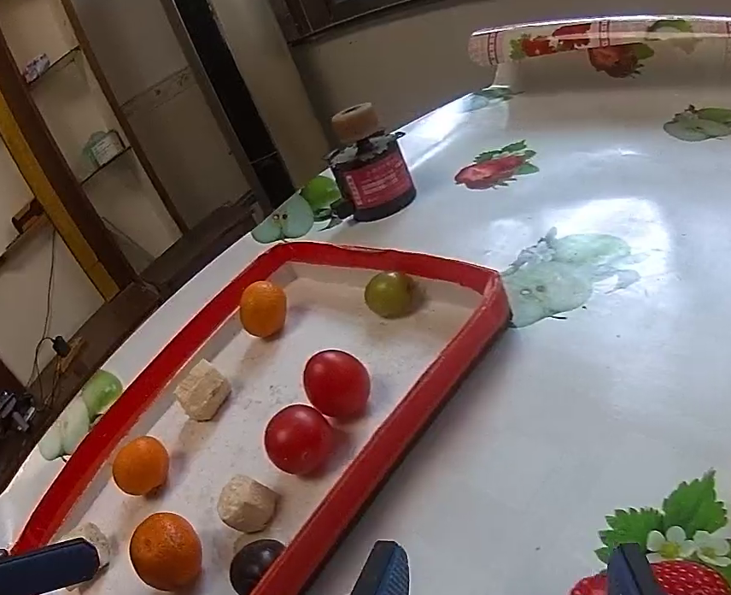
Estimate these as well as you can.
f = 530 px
Depth comparison between the counter located at (662, 310) and the surface at (120, 511): which is farther? Answer: The surface at (120, 511).
What is the Euclidean distance between the surface at (236, 208) and the surface at (332, 215)? Answer: 1336 mm.
Calculate the distance from the counter located at (662, 310) to the surface at (370, 19). Answer: 1798 mm.
Could you estimate how far the surface at (309, 546) is from the camera? Answer: 179 mm.
